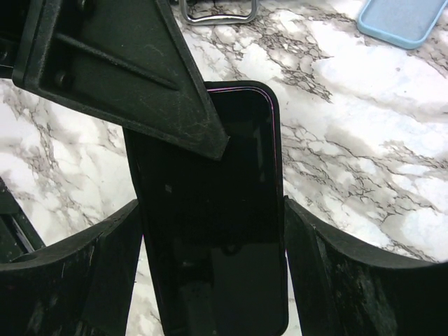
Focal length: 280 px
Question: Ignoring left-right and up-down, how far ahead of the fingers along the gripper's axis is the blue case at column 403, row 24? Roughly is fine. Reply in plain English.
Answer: Measured along the approach axis, the fingertips are short of the blue case at column 403, row 24 by 24 centimetres.

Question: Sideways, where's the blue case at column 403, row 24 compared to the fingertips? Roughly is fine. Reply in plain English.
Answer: The left/right gap between the gripper fingers and the blue case at column 403, row 24 measures 21 centimetres to the right.

